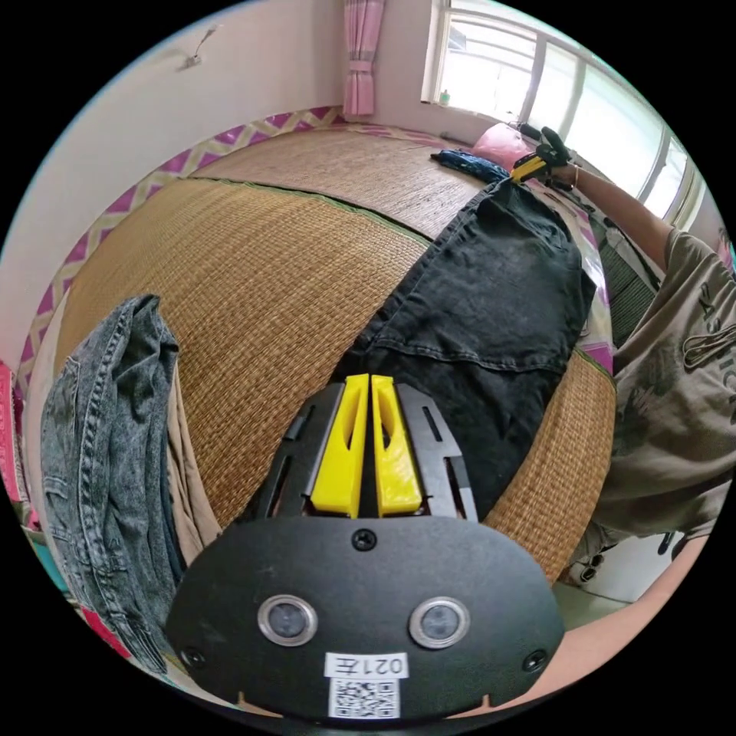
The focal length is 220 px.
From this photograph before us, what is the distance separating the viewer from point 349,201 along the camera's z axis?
1.240 ft

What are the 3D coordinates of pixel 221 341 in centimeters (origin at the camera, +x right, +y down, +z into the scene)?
(-19.4, -4.3, 24.2)

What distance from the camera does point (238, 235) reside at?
330mm

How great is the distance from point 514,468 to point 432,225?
422mm

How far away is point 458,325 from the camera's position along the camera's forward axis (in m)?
0.26

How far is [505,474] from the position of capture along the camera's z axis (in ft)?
0.63

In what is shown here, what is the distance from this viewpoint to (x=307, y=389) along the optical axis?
22.3 centimetres

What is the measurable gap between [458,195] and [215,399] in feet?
2.25

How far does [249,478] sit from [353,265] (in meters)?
0.30

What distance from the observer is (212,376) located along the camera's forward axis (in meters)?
0.22

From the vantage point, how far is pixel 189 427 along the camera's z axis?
0.20 m

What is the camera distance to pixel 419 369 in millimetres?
233

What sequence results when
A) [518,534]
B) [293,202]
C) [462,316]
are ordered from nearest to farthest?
[518,534] < [462,316] < [293,202]

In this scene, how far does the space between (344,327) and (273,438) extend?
14.8 centimetres

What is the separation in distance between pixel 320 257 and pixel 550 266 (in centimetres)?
43.9

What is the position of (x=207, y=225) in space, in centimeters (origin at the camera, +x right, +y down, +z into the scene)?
(-39.7, -36.0, 35.9)

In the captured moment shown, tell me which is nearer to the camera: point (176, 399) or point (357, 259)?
point (176, 399)

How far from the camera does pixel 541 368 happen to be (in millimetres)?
236

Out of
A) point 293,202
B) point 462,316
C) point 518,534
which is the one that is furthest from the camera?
point 293,202

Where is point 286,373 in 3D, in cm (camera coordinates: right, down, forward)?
(-9.3, -0.1, 22.9)

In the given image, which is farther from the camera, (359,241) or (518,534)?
(359,241)

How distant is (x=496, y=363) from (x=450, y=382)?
2.75 inches
